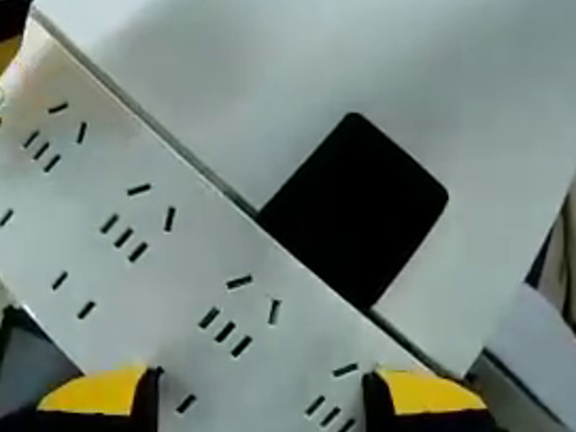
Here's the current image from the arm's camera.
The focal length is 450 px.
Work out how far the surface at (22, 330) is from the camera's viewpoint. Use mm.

746 mm

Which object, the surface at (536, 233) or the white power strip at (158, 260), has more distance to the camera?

the surface at (536, 233)

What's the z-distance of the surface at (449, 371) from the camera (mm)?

150 mm

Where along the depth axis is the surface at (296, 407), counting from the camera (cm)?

12.7 cm

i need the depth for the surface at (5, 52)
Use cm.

8.3 cm

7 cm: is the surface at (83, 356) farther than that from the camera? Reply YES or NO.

YES

